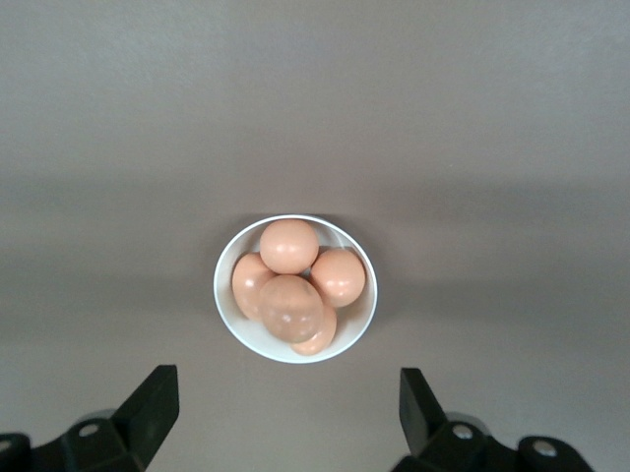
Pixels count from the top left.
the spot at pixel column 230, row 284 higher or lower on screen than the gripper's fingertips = higher
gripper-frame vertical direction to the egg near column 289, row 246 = up
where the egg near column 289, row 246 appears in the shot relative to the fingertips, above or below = above
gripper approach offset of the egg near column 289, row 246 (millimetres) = 103
